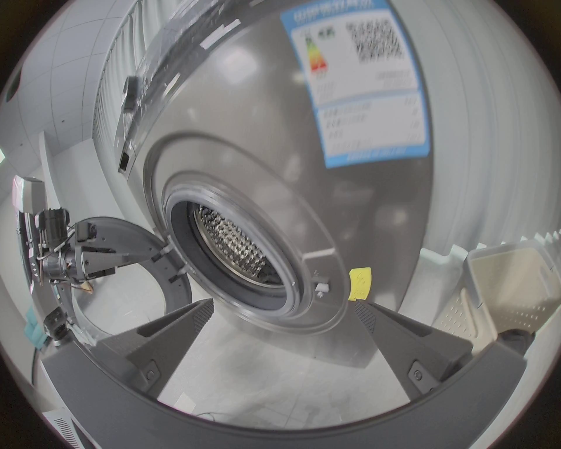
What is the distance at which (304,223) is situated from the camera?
13.6 centimetres

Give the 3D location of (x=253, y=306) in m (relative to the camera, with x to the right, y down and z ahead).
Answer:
(-0.068, 0.204, 0.346)

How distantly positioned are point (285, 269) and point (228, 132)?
15.7 centimetres

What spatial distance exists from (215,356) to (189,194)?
27.60 inches

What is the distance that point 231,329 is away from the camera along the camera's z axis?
603 millimetres

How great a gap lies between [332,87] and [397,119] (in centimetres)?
4.1

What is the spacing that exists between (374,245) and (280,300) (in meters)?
0.281

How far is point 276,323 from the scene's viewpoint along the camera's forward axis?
1.102ft

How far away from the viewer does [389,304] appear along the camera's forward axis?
0.449ft

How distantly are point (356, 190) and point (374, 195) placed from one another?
12 mm

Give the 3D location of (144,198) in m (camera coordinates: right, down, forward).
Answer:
(-0.324, -0.062, 0.280)

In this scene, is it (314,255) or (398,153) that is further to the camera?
(314,255)

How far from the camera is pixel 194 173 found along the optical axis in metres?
0.171

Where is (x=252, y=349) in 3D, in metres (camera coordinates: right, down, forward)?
(-0.115, 0.508, 0.503)

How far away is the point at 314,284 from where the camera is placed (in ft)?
0.597

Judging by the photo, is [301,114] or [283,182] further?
[283,182]

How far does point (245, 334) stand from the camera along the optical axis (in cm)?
57.1

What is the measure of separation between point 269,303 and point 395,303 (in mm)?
277

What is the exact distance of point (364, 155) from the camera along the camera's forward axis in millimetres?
81

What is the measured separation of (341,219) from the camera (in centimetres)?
11.3

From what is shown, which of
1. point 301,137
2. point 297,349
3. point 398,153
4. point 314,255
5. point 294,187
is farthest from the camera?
point 297,349

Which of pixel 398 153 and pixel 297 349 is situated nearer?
pixel 398 153

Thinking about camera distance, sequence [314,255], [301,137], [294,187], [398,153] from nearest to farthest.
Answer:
[398,153] < [301,137] < [294,187] < [314,255]
